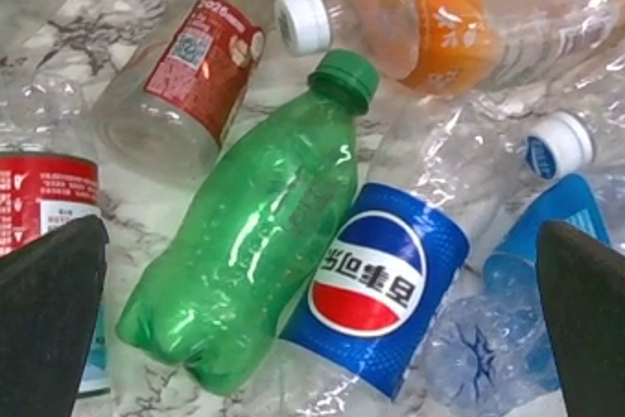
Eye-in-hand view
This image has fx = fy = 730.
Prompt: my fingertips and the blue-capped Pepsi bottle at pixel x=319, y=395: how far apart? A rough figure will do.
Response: Around 6in

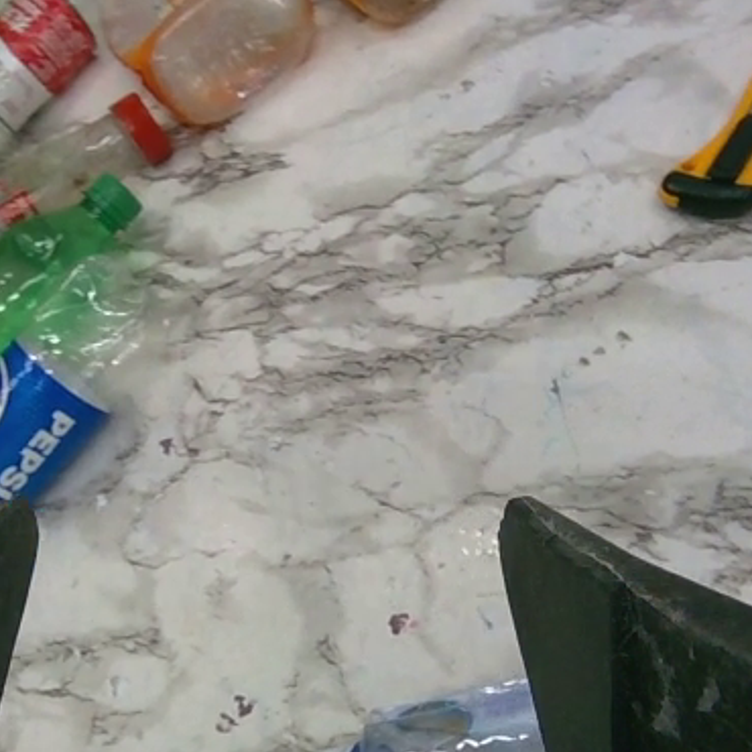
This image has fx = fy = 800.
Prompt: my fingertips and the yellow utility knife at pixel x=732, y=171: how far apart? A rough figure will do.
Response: Around 11in

